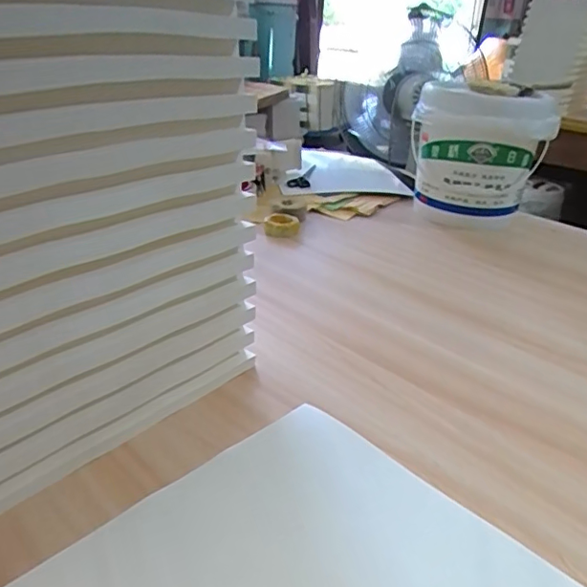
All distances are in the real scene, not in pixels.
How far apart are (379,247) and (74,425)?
0.62 m

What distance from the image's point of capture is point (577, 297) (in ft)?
2.81

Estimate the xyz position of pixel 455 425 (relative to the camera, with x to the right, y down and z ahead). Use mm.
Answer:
(170, 139, 569)

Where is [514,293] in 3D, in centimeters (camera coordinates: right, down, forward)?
(34.3, 0.1, 84.1)

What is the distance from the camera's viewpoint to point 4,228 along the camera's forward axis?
386 mm

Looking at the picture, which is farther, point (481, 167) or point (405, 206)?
point (405, 206)

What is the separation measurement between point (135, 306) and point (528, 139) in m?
0.81

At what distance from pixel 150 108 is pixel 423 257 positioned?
0.59m

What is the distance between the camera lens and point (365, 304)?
77.6 centimetres

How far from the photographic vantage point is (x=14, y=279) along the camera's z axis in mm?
401

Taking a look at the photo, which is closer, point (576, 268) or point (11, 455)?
point (11, 455)

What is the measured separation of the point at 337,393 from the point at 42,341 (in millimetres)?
306

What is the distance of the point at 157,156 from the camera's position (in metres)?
0.47

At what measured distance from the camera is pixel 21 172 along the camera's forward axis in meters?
0.38

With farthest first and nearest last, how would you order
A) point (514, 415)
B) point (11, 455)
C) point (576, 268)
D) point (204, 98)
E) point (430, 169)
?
point (430, 169)
point (576, 268)
point (514, 415)
point (204, 98)
point (11, 455)

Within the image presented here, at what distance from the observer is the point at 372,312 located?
29.76 inches

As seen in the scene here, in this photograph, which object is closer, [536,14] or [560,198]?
[536,14]

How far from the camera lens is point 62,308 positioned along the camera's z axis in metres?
0.44

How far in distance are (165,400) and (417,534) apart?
0.961 ft

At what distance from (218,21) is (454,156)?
2.151 ft

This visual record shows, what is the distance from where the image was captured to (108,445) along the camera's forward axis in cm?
51.4

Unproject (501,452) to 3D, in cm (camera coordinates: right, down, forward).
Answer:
(20.6, 15.8, 53.9)

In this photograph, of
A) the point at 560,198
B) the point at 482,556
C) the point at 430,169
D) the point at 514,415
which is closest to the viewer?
the point at 482,556
